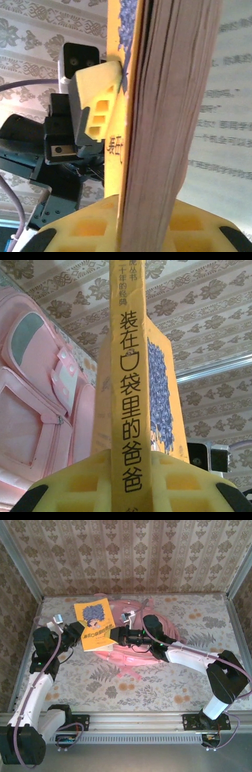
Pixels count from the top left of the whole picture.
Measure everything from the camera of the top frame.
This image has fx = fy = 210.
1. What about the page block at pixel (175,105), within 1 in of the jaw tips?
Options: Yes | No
No
